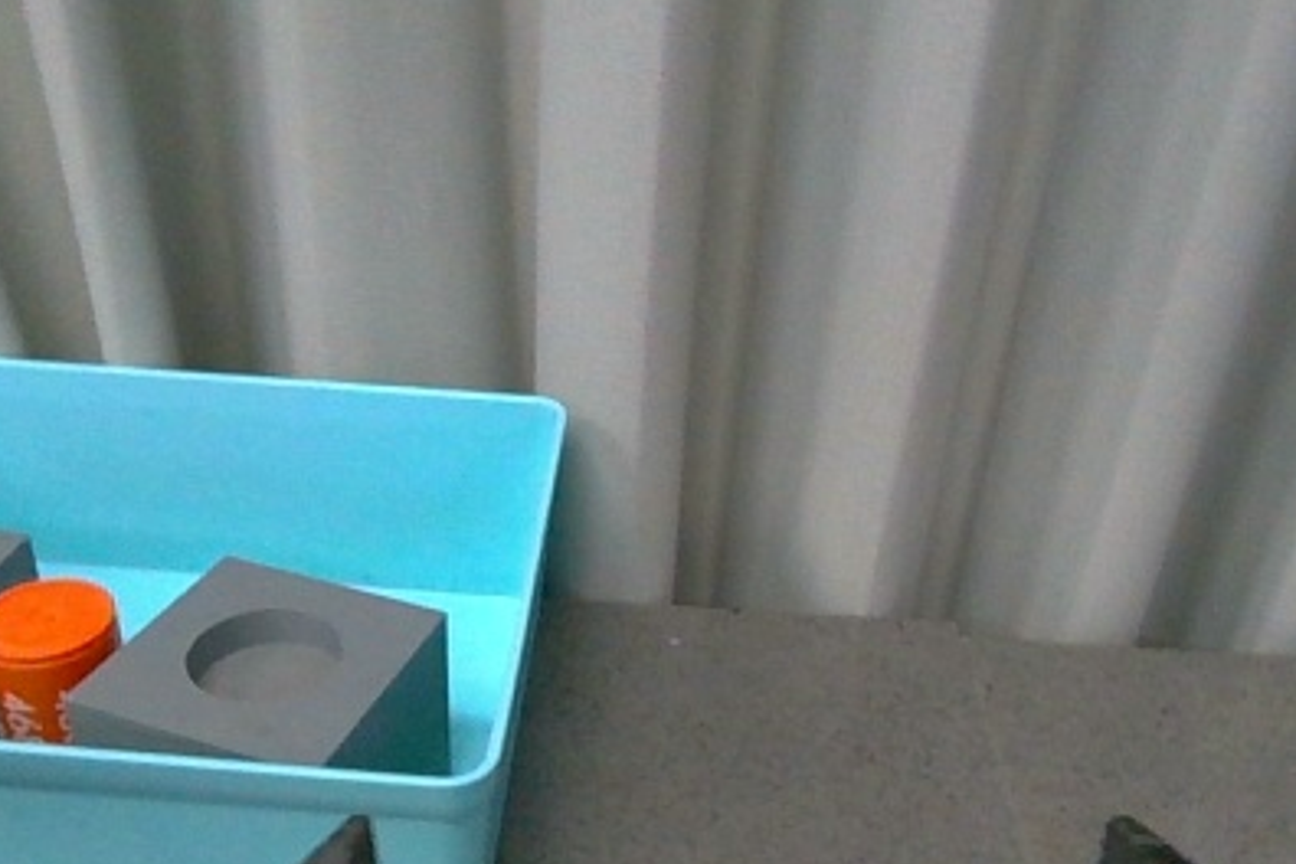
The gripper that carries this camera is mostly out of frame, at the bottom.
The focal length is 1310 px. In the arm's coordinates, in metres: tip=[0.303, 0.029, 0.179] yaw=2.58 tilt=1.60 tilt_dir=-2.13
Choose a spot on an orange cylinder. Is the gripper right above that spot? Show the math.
Orange cylinder: at (40, 633)
Where the gripper would land: below the picture
Offset right in the picture ~ -0.192 m
Offset up in the picture ~ 0.286 m
Picture right, in the arm's axes = (cos(yaw), sin(yaw)) = (cos(2.58), sin(2.58)) = (-0.846, 0.533)
Picture up, in the arm's axes = (-sin(yaw), cos(yaw)) = (-0.533, -0.846)
Move = offset right * picture right + offset up * picture up = -0.192 * (-0.846, 0.533) + 0.286 * (-0.533, -0.846) = (0.010, -0.344) m
Goal = tip + move = (0.303, 0.029) + (0.010, -0.344) = (0.313, -0.315) m
Length of the move = sqrt(0.010**2 + (-0.344)**2) = 0.344 m
Lined up (within 0.02 m)? 0.344 >= 0.02, so no
